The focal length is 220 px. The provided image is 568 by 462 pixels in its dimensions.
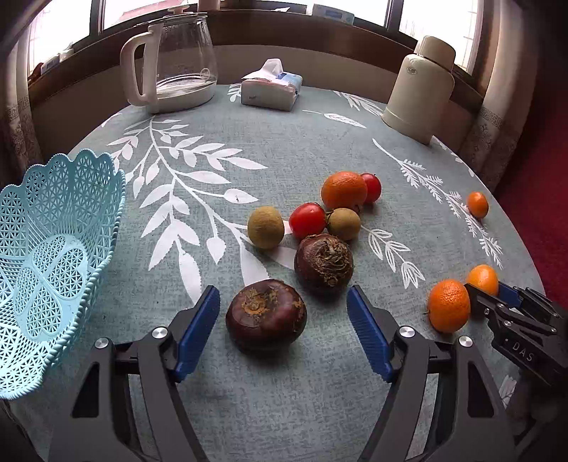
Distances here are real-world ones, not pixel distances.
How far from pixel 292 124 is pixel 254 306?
262mm

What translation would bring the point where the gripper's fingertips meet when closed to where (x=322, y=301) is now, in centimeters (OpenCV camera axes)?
(2.6, 1.0, 0.5)

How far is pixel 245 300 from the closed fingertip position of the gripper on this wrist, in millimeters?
30

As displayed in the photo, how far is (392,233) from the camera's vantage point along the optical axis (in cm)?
18.3

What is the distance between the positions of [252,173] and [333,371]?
182 millimetres

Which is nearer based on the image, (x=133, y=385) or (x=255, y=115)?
(x=133, y=385)

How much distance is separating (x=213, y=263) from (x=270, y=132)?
0.19m

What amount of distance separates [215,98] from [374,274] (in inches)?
16.08

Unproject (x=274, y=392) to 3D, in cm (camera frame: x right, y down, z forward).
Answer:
(-0.4, 8.5, 9.3)

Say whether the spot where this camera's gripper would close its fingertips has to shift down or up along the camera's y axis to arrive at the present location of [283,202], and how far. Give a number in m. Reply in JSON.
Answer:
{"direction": "up", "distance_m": 0.061}

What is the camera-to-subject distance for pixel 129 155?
0.667ft

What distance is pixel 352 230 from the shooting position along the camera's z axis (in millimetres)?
160

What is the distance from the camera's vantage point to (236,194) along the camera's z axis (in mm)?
185

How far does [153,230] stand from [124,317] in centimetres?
7.3

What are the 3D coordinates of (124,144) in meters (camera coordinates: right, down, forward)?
(-0.210, -0.118, 0.217)

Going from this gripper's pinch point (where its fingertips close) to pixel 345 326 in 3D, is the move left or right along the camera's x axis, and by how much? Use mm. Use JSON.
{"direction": "right", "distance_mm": 40}

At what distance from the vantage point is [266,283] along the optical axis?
0.11 metres

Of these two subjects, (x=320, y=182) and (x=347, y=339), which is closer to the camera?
(x=347, y=339)

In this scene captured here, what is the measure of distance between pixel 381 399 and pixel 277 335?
0.08m

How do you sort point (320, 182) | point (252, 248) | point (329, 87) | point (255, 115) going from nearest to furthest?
point (252, 248) < point (320, 182) < point (255, 115) < point (329, 87)

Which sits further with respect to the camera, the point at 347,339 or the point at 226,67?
the point at 226,67

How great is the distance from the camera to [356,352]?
112mm

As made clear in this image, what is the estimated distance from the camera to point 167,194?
6.85 inches

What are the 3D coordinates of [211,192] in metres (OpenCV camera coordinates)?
(-0.063, -0.036, 0.185)

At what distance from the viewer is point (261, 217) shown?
14.5cm

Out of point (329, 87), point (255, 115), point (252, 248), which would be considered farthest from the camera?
point (329, 87)

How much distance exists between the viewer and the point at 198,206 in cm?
17.1
